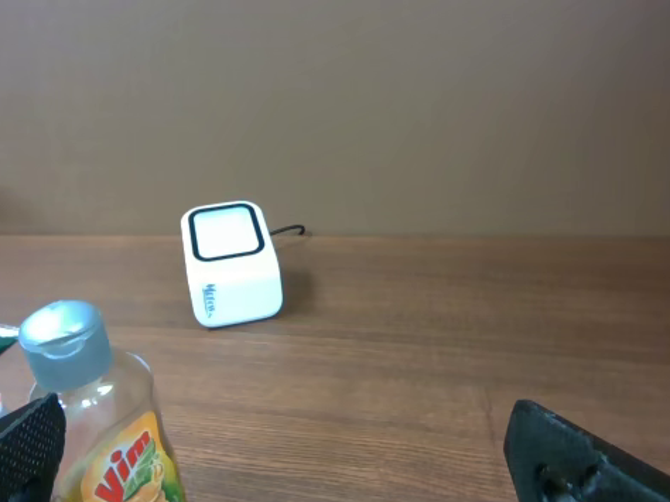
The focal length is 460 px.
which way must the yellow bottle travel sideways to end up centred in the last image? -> right
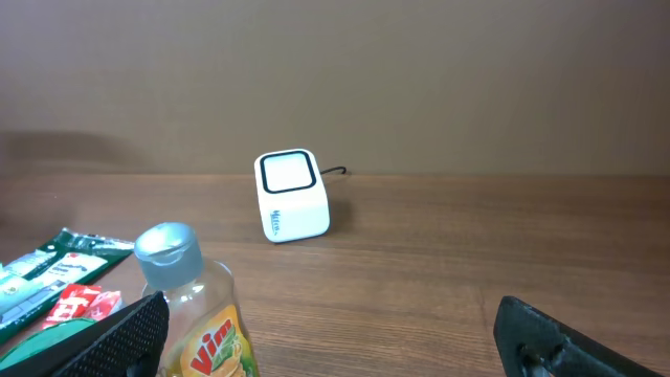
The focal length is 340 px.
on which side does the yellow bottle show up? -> left
